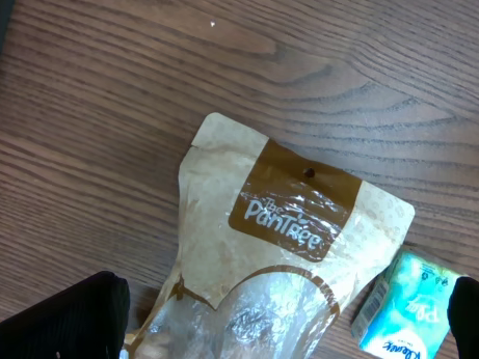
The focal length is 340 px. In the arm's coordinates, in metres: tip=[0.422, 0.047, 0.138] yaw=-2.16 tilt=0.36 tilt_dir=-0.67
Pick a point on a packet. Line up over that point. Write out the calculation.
Packet: pixel (292, 229)
Where the gripper would land: (278, 207)
Offset right in the image ≈ 0.009 m
Offset up in the image ≈ -0.016 m
Image right, in the arm's axes = (cos(yaw), sin(yaw)) = (cos(-2.16), sin(-2.16)) = (-0.556, -0.831)
Image up, in the arm's axes = (-sin(yaw), cos(yaw)) = (0.831, -0.556)
Move = offset right × image right + offset up × image up = 0.009 × (-0.556, -0.831) + (-0.016) × (0.831, -0.556) = (-0.018, 0.001) m
Target = tip + move = (0.422, 0.047) + (-0.018, 0.001) = (0.404, 0.048) m
Length of the move = √((-0.018)² + 0.001²) = 0.018 m
Lined up before the move (within 0.02 m)? 0.018 < 0.02, so yes
